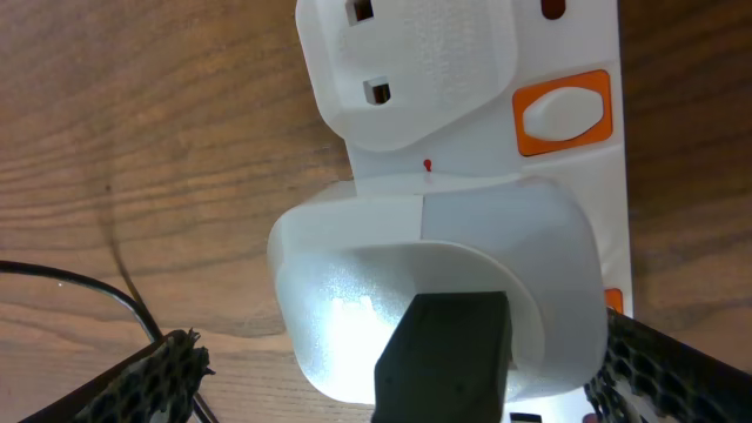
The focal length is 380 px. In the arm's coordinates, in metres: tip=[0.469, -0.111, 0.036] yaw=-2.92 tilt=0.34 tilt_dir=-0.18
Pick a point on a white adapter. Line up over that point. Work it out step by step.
White adapter: pixel (468, 87)
Going straight down, the gripper lands at: (371, 349)
Gap right in the image ≈ 0.018 m
Gap up in the image ≈ 0.063 m
Image right, in the arm's axes = (cos(yaw), sin(yaw)) = (cos(-2.92), sin(-2.92)) = (-0.976, -0.220)
Image up, in the arm's axes = (-sin(yaw), cos(yaw)) = (0.220, -0.976)
Move = gap right × image right + gap up × image up = 0.018 × (-0.976, -0.220) + 0.063 × (0.220, -0.976) = (-0.004, -0.065) m
New position = tip + move = (0.469, -0.111) + (-0.004, -0.065) = (0.465, -0.176) m
Distance to move = √((-0.004)² + (-0.065)²) = 0.065 m
Lined up before moving (within 0.02 m)? 0.065 ≥ 0.02, so no
